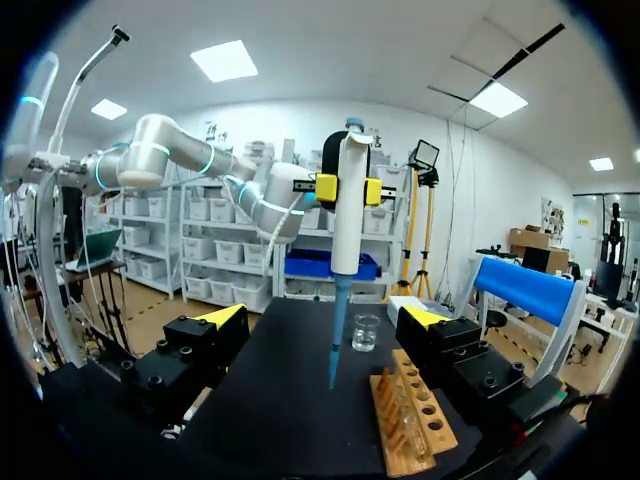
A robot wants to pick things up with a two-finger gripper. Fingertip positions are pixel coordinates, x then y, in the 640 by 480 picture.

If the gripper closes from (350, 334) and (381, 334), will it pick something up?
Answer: Yes

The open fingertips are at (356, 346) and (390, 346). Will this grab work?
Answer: No

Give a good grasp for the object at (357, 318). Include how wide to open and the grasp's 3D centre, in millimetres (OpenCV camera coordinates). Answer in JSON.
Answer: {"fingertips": [[349, 327], [381, 331]], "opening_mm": 83, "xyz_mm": [103, 240, 488]}

